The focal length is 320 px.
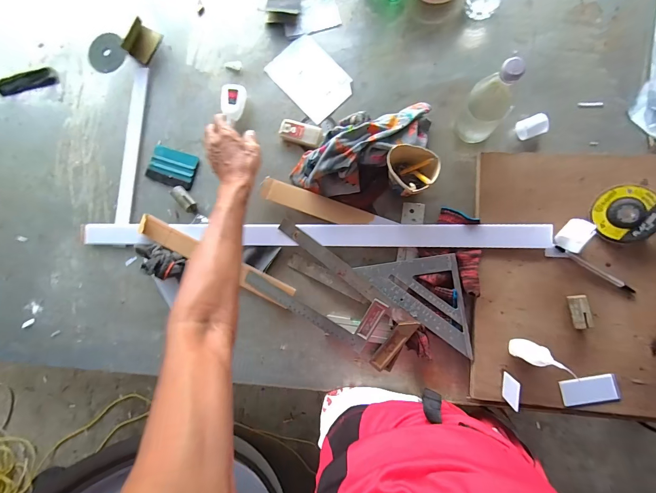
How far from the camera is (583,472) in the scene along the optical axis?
1.176 metres

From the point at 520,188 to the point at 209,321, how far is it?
0.537 metres

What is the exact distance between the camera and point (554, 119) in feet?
1.845

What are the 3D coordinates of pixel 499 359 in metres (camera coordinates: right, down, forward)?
(0.285, 0.187, 0.525)

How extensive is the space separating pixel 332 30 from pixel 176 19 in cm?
33.7

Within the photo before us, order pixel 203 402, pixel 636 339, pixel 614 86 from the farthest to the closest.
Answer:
pixel 614 86 > pixel 636 339 > pixel 203 402

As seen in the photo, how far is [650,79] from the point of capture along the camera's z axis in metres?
0.543

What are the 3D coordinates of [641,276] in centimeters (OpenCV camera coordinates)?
(51.1, 4.8, 51.5)

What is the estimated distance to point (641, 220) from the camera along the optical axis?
1.631 feet

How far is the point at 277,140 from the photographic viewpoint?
624 millimetres

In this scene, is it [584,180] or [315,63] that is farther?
[315,63]

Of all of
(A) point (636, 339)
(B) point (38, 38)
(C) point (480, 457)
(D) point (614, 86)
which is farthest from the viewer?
(B) point (38, 38)

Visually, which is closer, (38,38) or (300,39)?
(300,39)

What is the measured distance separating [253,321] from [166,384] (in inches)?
12.85

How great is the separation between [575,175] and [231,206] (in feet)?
1.860

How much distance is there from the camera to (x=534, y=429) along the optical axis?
1.216m

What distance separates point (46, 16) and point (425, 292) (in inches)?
39.76

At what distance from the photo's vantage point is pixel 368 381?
566 millimetres

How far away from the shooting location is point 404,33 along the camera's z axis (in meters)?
0.614

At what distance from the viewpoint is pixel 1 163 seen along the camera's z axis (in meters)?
0.703

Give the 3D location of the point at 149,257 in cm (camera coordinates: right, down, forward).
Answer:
(-33.2, 2.0, 58.9)

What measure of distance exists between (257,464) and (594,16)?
1616 millimetres

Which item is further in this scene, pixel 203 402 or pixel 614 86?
pixel 614 86
